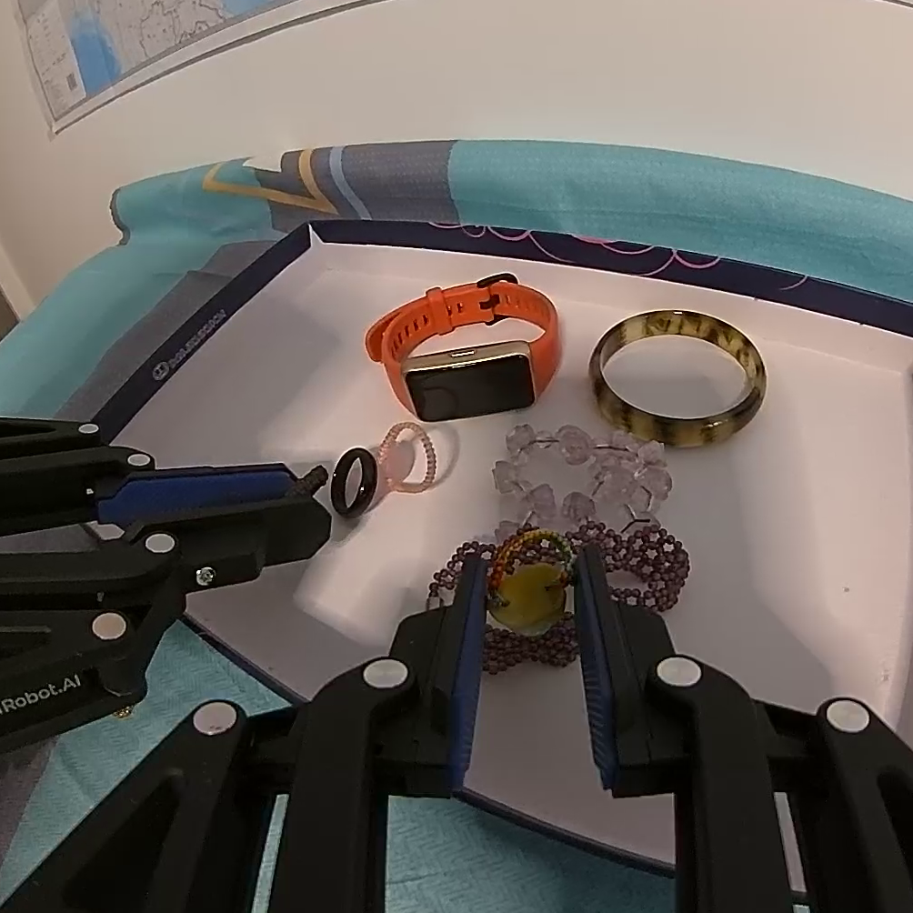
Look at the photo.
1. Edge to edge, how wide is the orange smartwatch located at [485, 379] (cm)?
Probably around 6.0 cm.
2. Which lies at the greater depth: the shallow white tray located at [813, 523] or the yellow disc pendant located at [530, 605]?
The shallow white tray is more distant.
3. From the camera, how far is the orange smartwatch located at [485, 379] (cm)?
Somewhere near 17.9 cm.
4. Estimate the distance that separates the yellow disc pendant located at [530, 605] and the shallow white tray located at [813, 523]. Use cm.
Estimated: 8.8 cm.
